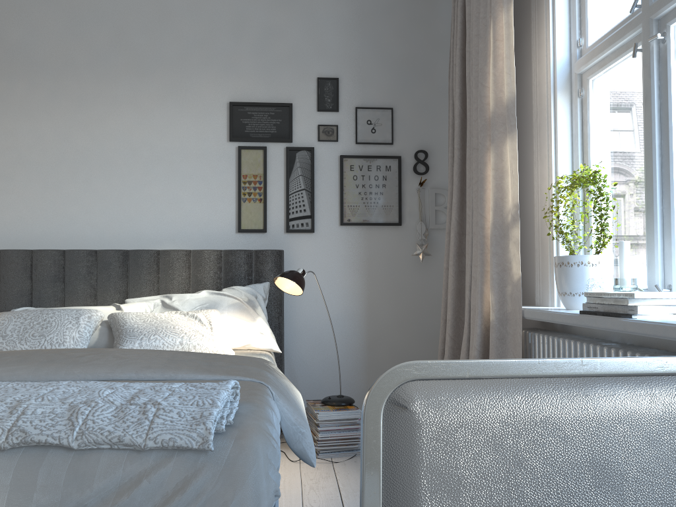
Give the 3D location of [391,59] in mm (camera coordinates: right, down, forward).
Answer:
(323, -1228, 3516)

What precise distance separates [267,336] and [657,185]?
1833 millimetres

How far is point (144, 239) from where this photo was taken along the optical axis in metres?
3.35

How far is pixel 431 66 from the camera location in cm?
354

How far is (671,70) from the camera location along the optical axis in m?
1.94

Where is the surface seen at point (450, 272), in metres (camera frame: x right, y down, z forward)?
(0.58, 0.04, 3.01)

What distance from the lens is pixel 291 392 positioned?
224 cm

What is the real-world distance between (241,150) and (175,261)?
755 millimetres

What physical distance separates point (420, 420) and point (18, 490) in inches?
41.1

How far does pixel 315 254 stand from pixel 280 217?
0.30 m

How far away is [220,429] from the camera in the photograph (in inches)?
50.4

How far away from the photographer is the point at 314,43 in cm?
348

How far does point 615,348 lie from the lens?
1836mm

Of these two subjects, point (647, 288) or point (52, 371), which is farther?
point (647, 288)

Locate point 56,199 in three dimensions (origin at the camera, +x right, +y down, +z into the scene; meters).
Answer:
(-1.59, -0.37, 3.31)

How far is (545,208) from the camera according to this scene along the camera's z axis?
2593 mm

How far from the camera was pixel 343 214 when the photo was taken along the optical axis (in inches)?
136

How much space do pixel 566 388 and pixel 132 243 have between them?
3194 mm

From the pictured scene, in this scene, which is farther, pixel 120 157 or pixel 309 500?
pixel 120 157

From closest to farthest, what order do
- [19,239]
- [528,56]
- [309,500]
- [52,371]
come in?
[52,371] < [309,500] < [528,56] < [19,239]

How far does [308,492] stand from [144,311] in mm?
1238

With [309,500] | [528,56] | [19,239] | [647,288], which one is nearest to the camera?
[647,288]

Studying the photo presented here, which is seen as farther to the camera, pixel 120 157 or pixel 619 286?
pixel 120 157
